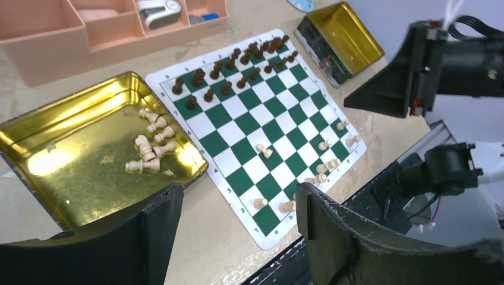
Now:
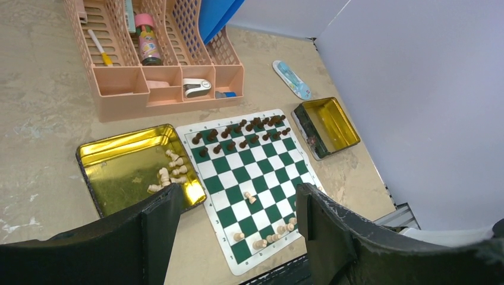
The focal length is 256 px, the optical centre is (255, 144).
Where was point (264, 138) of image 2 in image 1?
[266, 70]
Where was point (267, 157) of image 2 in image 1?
[275, 95]
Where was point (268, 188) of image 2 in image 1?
[284, 134]
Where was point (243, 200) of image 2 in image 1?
[257, 156]
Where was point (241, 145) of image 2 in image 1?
[239, 84]
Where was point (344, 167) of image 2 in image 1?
hidden
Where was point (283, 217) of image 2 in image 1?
[308, 166]
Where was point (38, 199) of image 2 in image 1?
out of view
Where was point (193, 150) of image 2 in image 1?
[177, 103]
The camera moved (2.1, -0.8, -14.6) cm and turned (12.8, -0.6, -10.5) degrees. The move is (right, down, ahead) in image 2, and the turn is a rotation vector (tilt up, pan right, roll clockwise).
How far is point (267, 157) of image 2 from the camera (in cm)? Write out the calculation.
In image 1: (275, 95)
Lens distortion: small
With the camera's turn undone = (275, 95) rotated by (-12.8, 0.6, 10.5) degrees = (281, 157)
Disparity in x = 281 − 267 = 14 px
Pixels from centre = 281 − 255 = 26 px
Depth = (focal length × move right − pixels from centre × move ahead) / disparity = (256 × 2.1 − 26 × (-14.6)) / 14 = (537.6 − (-379.6)) / 14 = 917.2 / 14 = 65.5 cm
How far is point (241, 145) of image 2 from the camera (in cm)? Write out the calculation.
In image 1: (239, 84)
Lens distortion: small
With the camera's turn undone = (239, 84) rotated by (-12.8, 0.6, 10.5) degrees = (248, 140)
Disparity in x = 248 − 241 = 7 px, too small to triangulate
Depth ≈ 62.7 cm
